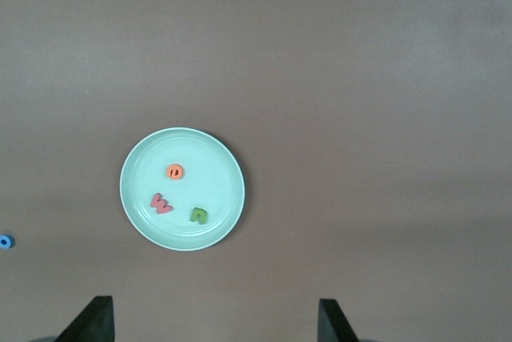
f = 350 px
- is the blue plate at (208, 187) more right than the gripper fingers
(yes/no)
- no
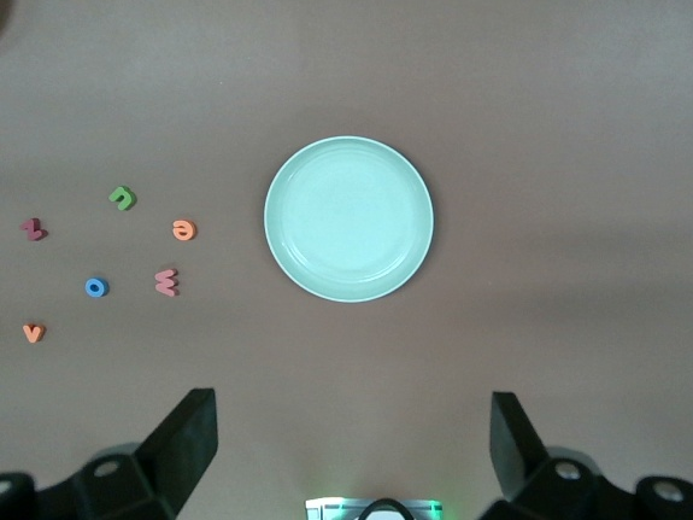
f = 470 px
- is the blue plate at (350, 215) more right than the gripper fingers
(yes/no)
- no
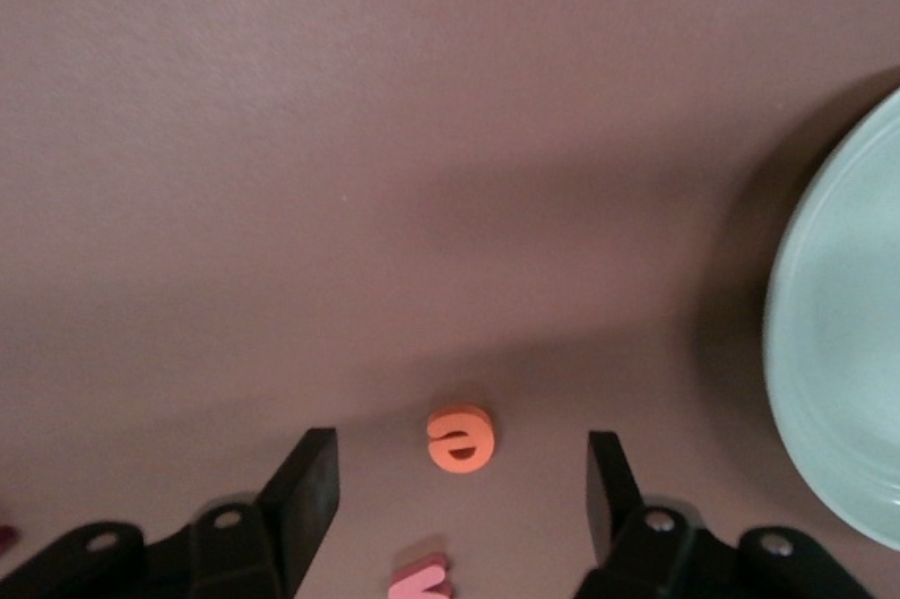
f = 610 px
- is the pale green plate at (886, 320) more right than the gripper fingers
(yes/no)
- yes
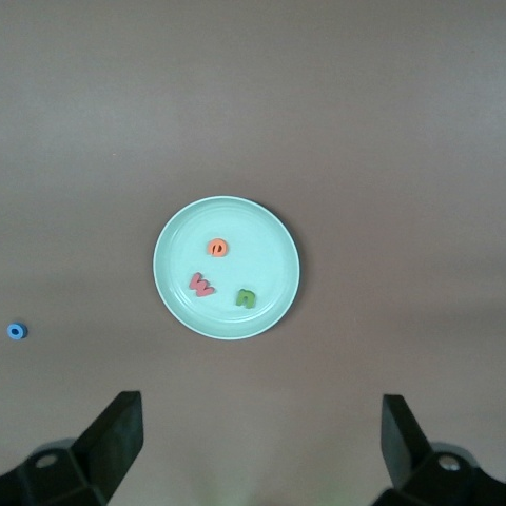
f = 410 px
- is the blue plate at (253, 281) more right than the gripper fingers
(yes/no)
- no
